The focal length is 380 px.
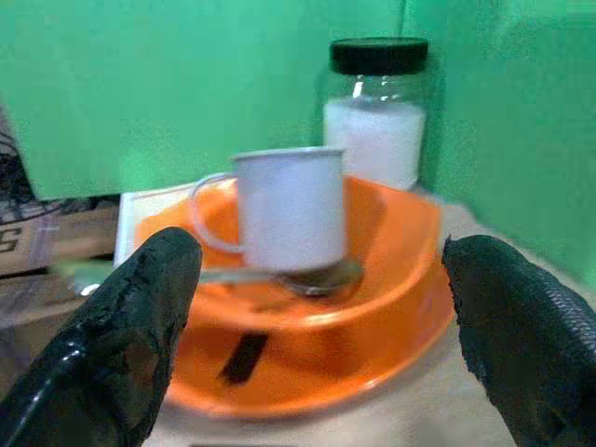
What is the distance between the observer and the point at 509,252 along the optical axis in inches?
3.17

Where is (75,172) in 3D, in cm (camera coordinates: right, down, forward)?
(-25.3, -5.3, 42.7)

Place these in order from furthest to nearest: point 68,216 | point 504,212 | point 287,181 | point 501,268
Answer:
1. point 68,216
2. point 504,212
3. point 287,181
4. point 501,268

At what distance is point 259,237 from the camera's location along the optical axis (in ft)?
0.782

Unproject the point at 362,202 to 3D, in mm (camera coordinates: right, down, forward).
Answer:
(47, -12, 275)

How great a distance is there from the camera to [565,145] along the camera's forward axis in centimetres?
26.6

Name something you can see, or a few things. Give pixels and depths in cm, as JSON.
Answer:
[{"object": "spoon", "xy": [307, 277], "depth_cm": 24.2}]

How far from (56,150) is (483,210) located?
1.470 feet

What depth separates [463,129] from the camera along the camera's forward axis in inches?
14.01

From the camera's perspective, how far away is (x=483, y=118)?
331 mm

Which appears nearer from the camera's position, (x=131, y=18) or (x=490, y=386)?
(x=490, y=386)

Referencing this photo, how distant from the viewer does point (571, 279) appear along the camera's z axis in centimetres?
27.7

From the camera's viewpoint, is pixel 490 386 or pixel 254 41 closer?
pixel 490 386

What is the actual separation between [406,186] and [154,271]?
347 millimetres

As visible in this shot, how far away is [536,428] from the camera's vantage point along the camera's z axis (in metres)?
0.067

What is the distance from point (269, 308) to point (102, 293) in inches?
6.74

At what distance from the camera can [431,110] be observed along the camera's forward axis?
393mm

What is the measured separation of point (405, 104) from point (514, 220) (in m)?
0.140
